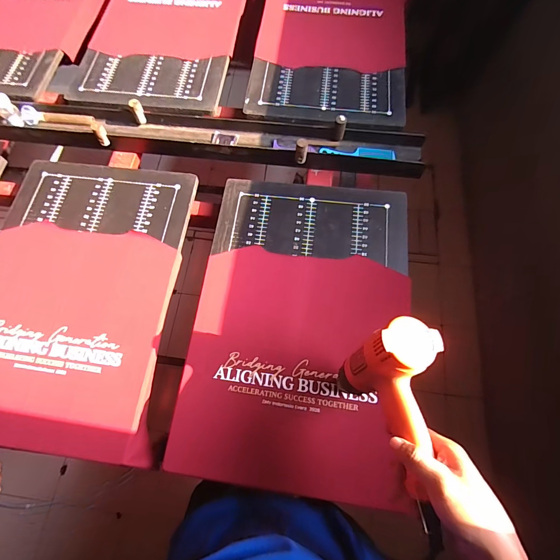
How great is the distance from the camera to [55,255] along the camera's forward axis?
2.159ft

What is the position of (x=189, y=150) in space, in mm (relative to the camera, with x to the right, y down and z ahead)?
(-219, -309, 774)

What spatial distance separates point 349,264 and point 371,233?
3.62 inches

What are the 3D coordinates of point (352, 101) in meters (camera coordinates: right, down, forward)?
(0.182, -0.451, 0.849)

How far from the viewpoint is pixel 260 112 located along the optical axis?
0.833 metres

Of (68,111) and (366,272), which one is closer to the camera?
(366,272)

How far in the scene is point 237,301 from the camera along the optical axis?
2.055ft

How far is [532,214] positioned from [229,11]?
1370mm

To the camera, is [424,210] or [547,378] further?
[424,210]

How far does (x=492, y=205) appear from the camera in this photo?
66.30 inches

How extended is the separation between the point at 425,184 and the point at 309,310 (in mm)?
1520

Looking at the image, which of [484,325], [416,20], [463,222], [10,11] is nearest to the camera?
[10,11]

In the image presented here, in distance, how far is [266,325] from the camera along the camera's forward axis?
1.994 feet

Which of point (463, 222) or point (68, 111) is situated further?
point (463, 222)

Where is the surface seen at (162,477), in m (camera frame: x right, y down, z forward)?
(-0.497, 0.834, 1.292)

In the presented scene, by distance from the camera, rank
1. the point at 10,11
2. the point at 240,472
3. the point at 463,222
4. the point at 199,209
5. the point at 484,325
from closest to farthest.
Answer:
the point at 240,472 → the point at 199,209 → the point at 10,11 → the point at 484,325 → the point at 463,222

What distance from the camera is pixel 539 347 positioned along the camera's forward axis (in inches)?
48.64

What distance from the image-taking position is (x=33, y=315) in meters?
0.608

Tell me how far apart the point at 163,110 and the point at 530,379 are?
1.515 metres

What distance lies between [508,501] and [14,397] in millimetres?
1669

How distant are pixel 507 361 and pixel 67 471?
1.910 m

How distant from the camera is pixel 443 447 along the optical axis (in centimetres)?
33.4

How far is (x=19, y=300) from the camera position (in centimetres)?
61.7
